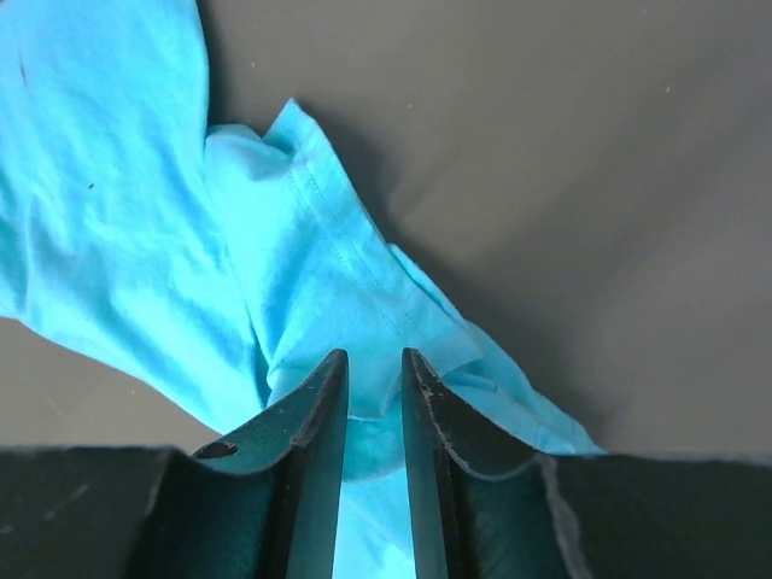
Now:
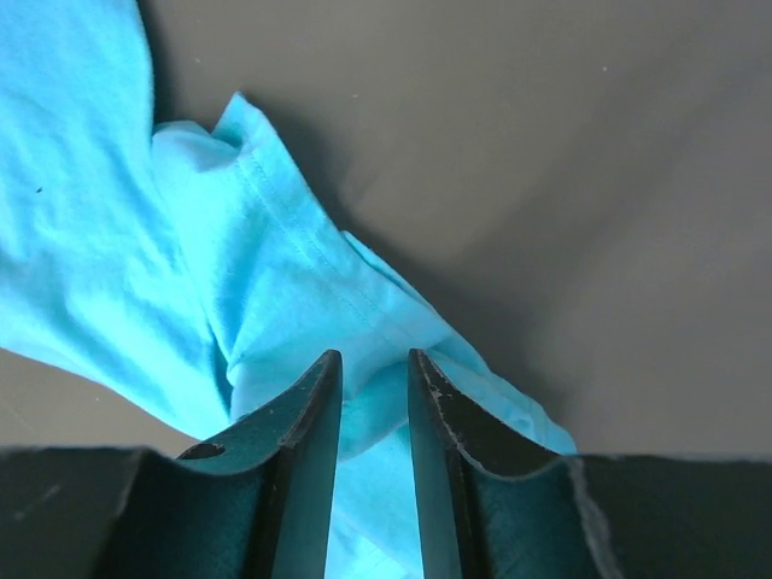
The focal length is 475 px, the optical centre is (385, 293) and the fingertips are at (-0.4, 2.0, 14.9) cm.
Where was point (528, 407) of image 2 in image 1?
[571, 429]
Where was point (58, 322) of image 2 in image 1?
[102, 316]
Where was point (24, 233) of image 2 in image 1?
[74, 227]
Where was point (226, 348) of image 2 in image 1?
[268, 352]
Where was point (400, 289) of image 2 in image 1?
[440, 308]
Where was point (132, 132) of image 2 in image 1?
[185, 133]
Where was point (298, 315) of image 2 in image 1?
[339, 327]
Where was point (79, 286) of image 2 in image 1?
[124, 282]
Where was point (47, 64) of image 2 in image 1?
[106, 64]
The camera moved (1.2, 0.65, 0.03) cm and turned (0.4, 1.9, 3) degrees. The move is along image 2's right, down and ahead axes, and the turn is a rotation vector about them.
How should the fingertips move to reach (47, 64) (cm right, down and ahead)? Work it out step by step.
In image 1: (106, 64)
Lens distortion: small
With the camera's turn undone = (106, 64) rotated by (-0.4, -1.9, -3) degrees = (74, 79)
Parallax in x = 74 - 47 = 27 px
Pixels from centre = 74 - 385 = -311 px
Depth = (focal length * move right - pixels from centre * move ahead) / parallax = (475 * 1.2 - (-311) * 0.03) / 27 = (570 - (-9.33)) / 27 = 579.33 / 27 = 21.5 cm
Right of the camera: about -15.6 cm
Down from the camera: about -10.5 cm
From the fingertips = (right, down, depth) - fingertips = (-15.6, -10.5, 21.5) - (-0.4, 2.0, 14.9) = (-15.2, -12.5, 6.6) cm
Would closing now pinch that exact spot? no
